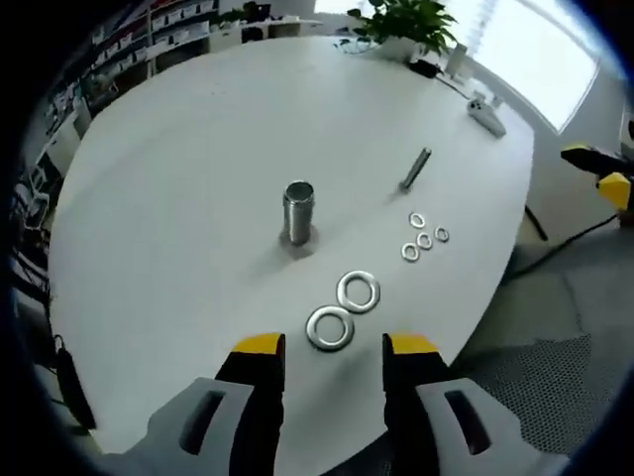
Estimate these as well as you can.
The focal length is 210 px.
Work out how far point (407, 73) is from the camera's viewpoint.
approximately 0.505 meters
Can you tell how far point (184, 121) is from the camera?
approximately 0.244 meters
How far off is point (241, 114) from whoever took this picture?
approximately 0.257 meters
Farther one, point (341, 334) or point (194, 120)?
point (194, 120)
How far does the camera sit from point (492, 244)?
approximately 0.211 meters
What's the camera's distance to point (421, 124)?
approximately 0.312 meters
